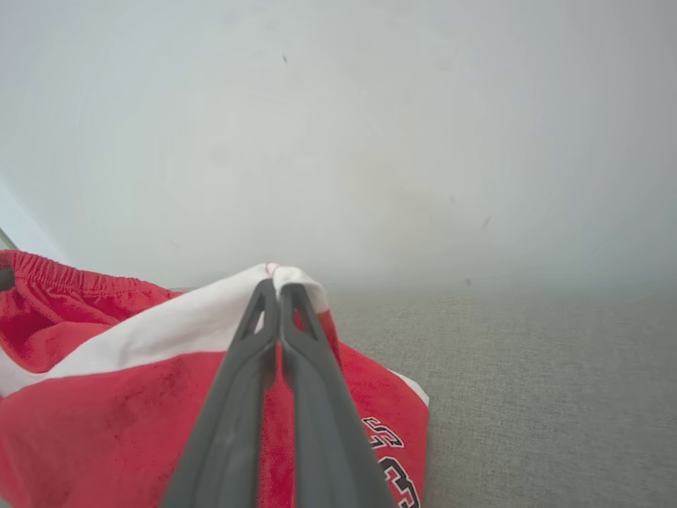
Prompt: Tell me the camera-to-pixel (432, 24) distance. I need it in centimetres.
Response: ~35.7 cm.

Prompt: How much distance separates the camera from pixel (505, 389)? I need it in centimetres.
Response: ~23.8 cm.

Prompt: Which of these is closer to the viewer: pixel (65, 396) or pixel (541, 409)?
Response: Pixel (65, 396).

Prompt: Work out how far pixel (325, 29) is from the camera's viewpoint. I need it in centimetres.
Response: ~39.2 cm.

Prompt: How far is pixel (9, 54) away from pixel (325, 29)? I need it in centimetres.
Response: ~63.8 cm.

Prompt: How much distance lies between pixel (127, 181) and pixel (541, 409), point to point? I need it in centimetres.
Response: ~73.2 cm.

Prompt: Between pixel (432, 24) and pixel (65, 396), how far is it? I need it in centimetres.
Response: ~41.9 cm.

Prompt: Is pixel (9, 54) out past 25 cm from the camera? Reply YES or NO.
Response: YES.

